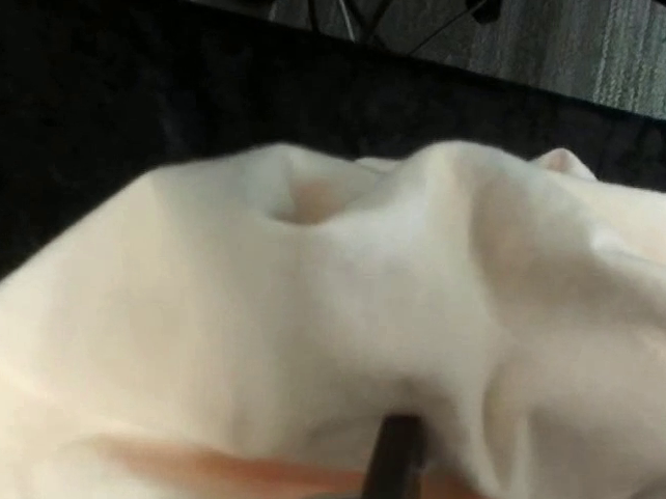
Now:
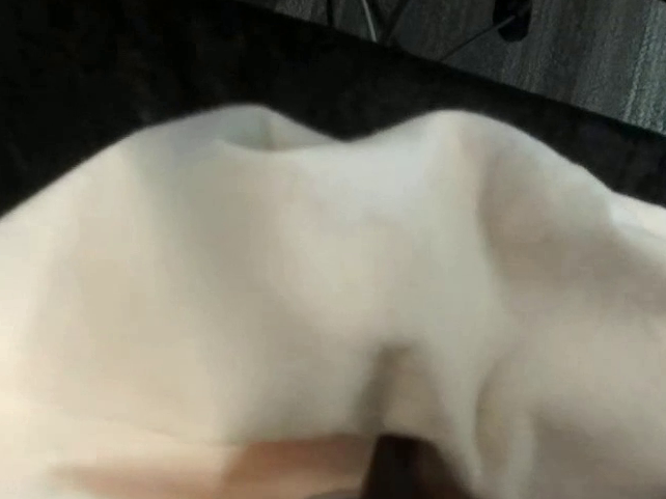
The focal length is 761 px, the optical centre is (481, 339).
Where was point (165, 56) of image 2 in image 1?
[181, 71]
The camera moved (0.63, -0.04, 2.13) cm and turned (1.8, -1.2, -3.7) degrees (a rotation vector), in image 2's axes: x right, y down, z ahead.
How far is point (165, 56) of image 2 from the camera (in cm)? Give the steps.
Match in image 1: (181, 71)
Lens distortion: small
Without the rotation = (181, 71) rotated by (-1.8, 1.2, 3.7) degrees = (219, 82)
Parallax in x = 219 - 165 = 54 px
Pixels from centre = 219 - 481 = -262 px
Depth = (focal length · move right - pixels from centre · move ahead) / parallax = (761 · 0.63 - (-262) · 2.13) / 54 = (479.43 - (-558.06)) / 54 = 1037.49 / 54 = 19.2 cm
